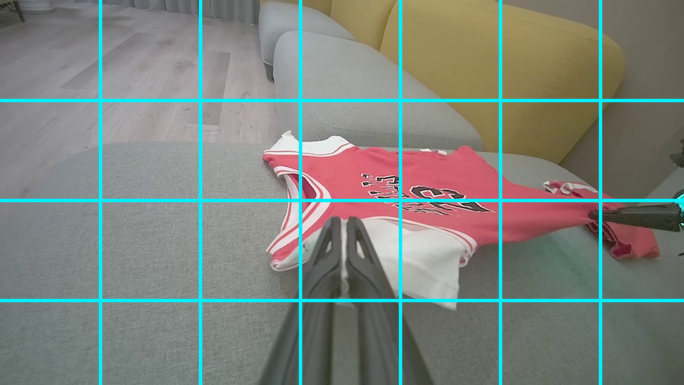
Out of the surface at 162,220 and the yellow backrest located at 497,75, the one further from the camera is the yellow backrest located at 497,75.
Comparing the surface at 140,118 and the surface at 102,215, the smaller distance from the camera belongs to the surface at 102,215.
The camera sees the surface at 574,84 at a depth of 67.0 cm.
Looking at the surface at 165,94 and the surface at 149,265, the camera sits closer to the surface at 149,265.
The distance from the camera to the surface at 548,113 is 72.2 cm.
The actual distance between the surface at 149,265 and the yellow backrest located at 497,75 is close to 99.3 cm.
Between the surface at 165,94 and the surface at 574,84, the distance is 163.8 cm.
